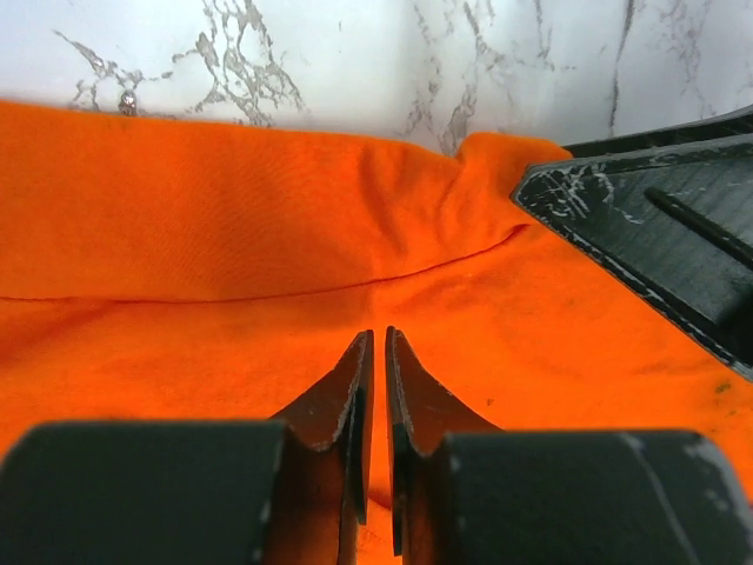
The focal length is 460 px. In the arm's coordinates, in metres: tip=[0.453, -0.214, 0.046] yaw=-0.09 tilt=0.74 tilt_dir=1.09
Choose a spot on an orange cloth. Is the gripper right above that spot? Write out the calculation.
Orange cloth: at (194, 267)
Going straight down, the gripper lands at: (357, 321)
Error right in the image ≈ -0.054 m
Error up in the image ≈ 0.023 m
Image right, in the arm's axes = (cos(yaw), sin(yaw)) = (cos(-0.09), sin(-0.09)) = (0.996, -0.090)
Image up, in the arm's axes = (-sin(yaw), cos(yaw)) = (0.090, 0.996)
Move = error right * image right + error up * image up = -0.054 * (0.996, -0.090) + 0.023 * (0.090, 0.996) = (-0.052, 0.028) m
Target = tip + move = (0.453, -0.214) + (-0.052, 0.028) = (0.401, -0.186) m
Length of the move = sqrt((-0.052)^2 + 0.028^2) = 0.059 m
Lined up (within 0.02 m)? 0.059 >= 0.02, so no
